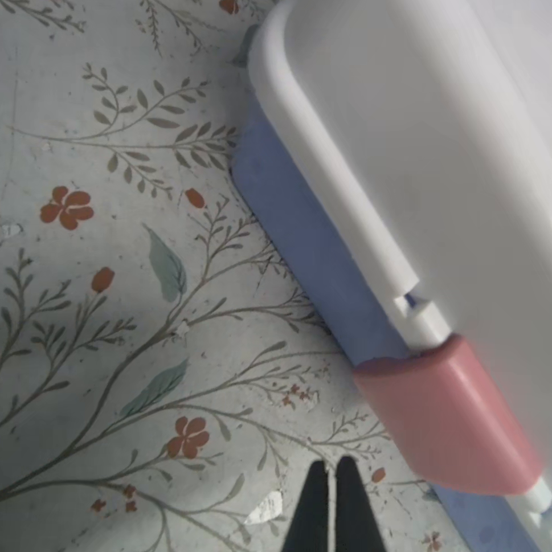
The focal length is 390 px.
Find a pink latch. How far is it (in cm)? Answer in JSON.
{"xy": [435, 399], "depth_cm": 11.7}
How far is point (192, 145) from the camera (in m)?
0.178
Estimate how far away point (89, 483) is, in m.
0.135
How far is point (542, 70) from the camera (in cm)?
8.7
